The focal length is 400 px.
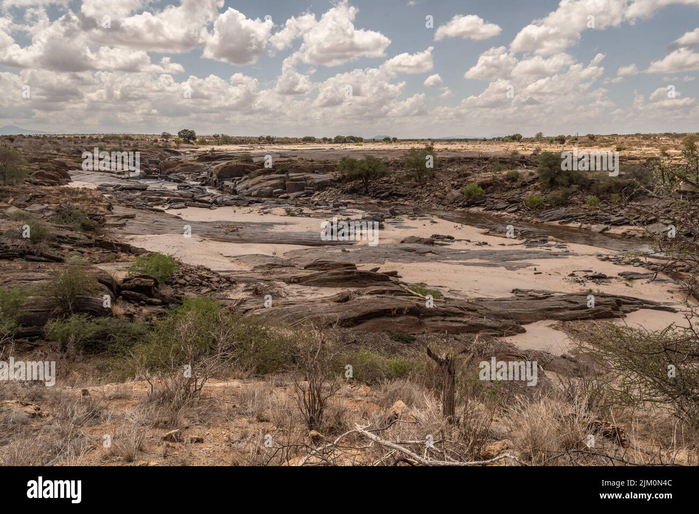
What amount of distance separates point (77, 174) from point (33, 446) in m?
56.2

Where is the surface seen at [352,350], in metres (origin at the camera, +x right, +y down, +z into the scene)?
(0.09, 2.46, 10.64)

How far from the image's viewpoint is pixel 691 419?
469 cm

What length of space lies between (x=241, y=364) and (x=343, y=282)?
9121 millimetres

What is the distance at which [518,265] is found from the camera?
2200 centimetres

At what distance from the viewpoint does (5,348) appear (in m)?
8.29

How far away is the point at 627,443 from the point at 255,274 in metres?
15.6

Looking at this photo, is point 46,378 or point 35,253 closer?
point 46,378

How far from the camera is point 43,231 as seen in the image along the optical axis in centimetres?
1617

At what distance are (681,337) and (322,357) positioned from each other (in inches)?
190

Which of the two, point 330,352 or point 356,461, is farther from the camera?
point 330,352

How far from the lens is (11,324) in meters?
8.48

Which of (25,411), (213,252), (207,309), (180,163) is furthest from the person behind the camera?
(180,163)

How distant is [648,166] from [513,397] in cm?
411

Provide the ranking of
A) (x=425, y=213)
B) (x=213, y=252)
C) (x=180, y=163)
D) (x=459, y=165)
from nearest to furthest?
(x=213, y=252) < (x=425, y=213) < (x=459, y=165) < (x=180, y=163)

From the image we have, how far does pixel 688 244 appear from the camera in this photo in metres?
4.07

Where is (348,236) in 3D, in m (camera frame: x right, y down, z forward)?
(-0.09, -1.44, 28.05)

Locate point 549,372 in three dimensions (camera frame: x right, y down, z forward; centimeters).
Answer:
(479, 276, 966)

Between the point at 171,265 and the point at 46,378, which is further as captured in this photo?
the point at 171,265

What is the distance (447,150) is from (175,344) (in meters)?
68.1

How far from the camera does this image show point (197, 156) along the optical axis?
69.5 meters

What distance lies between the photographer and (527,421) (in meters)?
3.88

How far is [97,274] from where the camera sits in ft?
39.2
